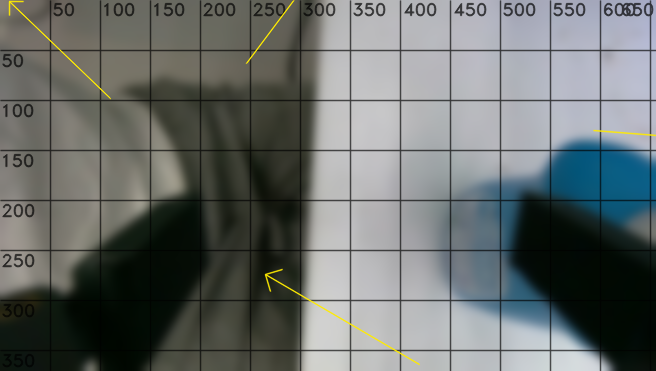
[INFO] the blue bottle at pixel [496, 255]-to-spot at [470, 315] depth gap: 87 millimetres
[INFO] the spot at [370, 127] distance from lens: 304 millimetres
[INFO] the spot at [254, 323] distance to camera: 380 millimetres
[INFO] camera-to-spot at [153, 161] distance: 382 millimetres
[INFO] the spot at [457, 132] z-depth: 296 millimetres
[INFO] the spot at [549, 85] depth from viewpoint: 297 millimetres
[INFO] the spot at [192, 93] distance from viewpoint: 434 millimetres
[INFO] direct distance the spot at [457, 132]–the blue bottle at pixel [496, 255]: 146 millimetres
